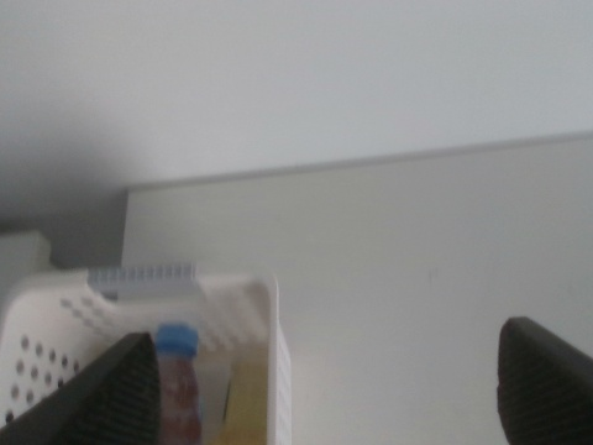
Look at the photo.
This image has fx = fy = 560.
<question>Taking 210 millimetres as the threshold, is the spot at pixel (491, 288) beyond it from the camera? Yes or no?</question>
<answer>yes</answer>
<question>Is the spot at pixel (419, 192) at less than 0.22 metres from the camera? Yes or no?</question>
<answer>no</answer>
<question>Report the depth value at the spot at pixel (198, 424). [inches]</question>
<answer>15.4 inches</answer>
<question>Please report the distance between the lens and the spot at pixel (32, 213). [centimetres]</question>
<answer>61.2 centimetres</answer>
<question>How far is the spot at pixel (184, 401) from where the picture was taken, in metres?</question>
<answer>0.388 metres</answer>
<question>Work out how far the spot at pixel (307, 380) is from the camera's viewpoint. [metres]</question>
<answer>0.461 metres</answer>
